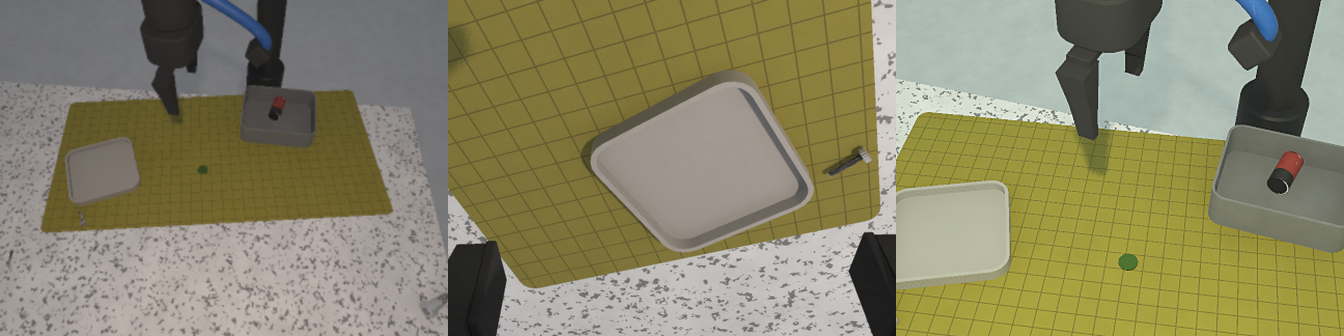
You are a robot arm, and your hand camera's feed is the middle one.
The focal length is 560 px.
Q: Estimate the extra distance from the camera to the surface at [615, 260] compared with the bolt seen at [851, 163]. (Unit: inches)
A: 3.0 inches
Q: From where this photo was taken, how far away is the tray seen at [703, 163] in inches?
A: 16.3 inches
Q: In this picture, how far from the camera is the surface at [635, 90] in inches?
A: 14.6 inches
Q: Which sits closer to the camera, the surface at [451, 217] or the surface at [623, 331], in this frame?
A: the surface at [451, 217]
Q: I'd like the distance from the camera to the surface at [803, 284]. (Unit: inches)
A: 20.8 inches
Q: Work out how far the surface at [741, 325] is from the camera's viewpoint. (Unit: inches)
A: 22.4 inches
